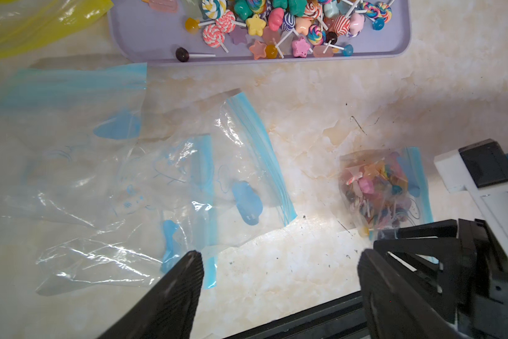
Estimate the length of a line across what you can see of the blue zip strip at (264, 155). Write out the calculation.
Physical size ≈ 16.4 cm
Edges: (236, 95), (294, 219)
Size in pixels = √((294 − 236)² + (219 − 95)²) = 137 px
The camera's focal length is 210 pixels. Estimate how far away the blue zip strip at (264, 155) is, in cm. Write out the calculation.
Depth = focal length × physical size / size in pixels = 210 × 16.4 / 137 = 25.1 cm
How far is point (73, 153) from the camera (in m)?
0.211
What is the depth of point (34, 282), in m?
0.207
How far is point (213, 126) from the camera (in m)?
0.246
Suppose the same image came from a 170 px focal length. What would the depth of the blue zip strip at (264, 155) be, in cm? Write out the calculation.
Depth = focal length × physical size / size in pixels = 170 × 16.4 / 137 = 20.4 cm
